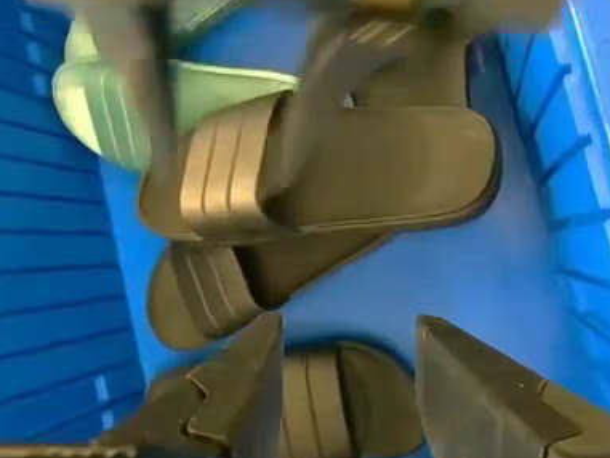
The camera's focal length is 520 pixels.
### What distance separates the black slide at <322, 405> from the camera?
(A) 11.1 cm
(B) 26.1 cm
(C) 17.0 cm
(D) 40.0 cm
(D) 40.0 cm

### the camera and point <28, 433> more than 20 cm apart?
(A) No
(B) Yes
(B) Yes

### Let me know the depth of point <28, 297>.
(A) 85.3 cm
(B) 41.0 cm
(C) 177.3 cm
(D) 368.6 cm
(B) 41.0 cm

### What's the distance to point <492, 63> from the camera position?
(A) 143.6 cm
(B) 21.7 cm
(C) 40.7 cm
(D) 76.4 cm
(C) 40.7 cm

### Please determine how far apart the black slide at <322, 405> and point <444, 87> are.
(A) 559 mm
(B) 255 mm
(B) 255 mm

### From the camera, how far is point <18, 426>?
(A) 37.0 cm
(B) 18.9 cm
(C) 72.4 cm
(A) 37.0 cm

